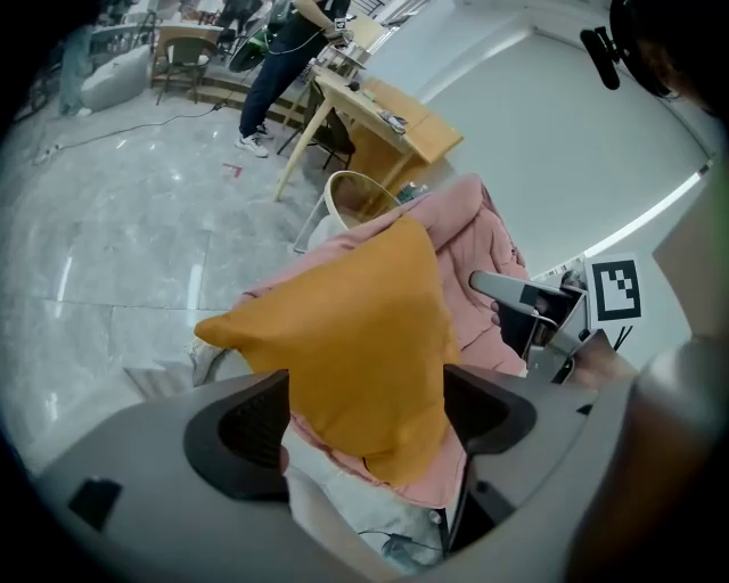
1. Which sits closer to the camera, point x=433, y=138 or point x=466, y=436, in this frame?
point x=466, y=436
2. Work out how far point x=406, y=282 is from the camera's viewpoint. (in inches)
8.4 inches
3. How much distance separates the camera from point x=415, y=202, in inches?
15.5 inches
